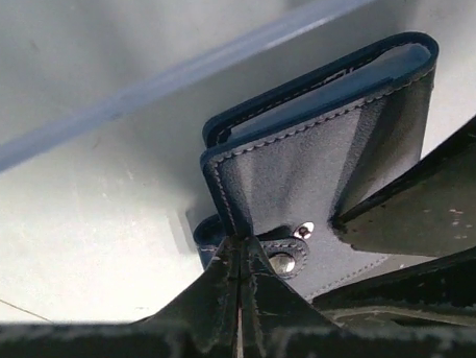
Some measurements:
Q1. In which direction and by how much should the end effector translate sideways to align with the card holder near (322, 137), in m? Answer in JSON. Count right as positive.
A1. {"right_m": 0.024}

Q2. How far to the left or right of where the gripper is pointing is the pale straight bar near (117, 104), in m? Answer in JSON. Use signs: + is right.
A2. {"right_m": -0.030}

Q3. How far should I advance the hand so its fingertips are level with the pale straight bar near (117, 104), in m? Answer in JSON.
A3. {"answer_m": 0.005}

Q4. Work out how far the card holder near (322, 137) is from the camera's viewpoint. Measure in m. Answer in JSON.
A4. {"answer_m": 0.131}

